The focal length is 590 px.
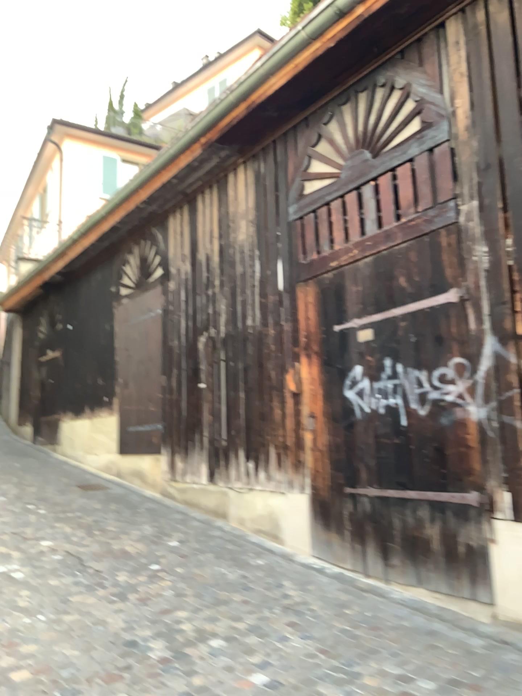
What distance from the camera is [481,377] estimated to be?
3.89 metres

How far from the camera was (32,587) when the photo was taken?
434 cm

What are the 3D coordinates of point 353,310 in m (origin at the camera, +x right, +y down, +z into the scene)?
(0.77, -0.30, 4.95)

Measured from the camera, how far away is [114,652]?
3332mm

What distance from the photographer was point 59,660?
10.6 feet

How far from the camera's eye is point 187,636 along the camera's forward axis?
356 centimetres

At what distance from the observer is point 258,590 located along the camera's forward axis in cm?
440

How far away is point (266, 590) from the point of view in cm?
440

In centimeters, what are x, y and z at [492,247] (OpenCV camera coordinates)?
(152, -65, 388)

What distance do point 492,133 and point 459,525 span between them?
265 cm

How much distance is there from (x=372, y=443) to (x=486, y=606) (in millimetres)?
1399

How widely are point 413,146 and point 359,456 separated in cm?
249

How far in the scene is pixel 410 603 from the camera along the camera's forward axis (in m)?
4.16

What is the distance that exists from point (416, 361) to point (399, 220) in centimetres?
113

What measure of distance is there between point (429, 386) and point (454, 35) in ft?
8.32

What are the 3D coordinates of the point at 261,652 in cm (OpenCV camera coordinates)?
(-1, 176, 337)

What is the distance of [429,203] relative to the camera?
4344 millimetres

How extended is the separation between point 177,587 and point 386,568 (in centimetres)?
161
